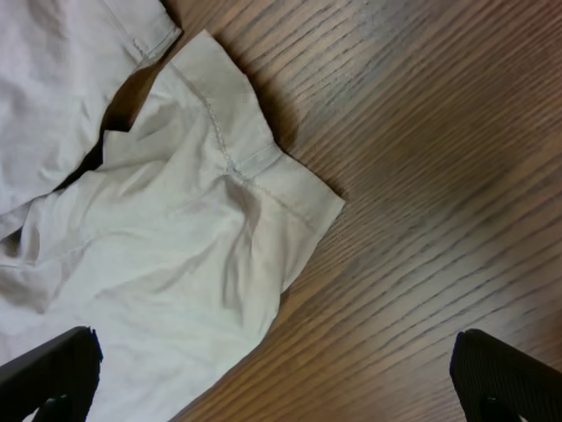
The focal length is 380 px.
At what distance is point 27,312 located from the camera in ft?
0.99

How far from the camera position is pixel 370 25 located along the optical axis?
199 mm

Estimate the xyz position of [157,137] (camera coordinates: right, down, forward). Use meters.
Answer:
(-0.080, -0.047, 0.244)

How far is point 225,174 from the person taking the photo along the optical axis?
0.763ft

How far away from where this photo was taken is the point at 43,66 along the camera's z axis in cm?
24.8

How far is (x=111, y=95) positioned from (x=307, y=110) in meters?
0.13

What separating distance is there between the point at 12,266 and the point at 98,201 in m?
0.11

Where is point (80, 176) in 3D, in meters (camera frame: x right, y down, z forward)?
(-0.141, -0.024, 0.263)

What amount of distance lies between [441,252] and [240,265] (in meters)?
0.12

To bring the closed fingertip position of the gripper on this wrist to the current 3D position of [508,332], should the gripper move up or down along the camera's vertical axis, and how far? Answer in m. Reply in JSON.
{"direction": "down", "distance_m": 0.040}

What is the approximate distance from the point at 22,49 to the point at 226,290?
8.21 inches

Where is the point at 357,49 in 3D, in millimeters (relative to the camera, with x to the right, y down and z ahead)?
(41, -87, 204)

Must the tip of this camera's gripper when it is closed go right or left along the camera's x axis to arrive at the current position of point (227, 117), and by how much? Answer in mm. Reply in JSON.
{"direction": "left", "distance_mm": 30}

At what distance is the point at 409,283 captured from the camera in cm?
23.9

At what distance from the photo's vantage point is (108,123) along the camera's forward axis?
0.26 metres

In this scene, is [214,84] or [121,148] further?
[121,148]

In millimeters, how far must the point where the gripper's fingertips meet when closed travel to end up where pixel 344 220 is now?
150

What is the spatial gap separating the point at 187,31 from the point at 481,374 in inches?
8.77

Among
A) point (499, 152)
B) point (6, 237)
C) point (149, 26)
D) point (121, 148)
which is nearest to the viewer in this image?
point (499, 152)

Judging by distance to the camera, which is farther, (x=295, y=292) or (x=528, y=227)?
(x=295, y=292)

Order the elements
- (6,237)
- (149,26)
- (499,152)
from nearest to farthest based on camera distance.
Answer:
(499,152) → (149,26) → (6,237)

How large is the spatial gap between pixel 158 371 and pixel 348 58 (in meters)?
0.27

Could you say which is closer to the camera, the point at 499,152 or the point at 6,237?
the point at 499,152

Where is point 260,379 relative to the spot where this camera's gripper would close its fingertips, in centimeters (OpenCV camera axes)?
(-1.4, 9.5, 19.8)

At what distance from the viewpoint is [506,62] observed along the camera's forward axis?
190 millimetres

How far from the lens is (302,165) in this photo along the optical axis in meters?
0.23

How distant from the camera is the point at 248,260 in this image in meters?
0.25
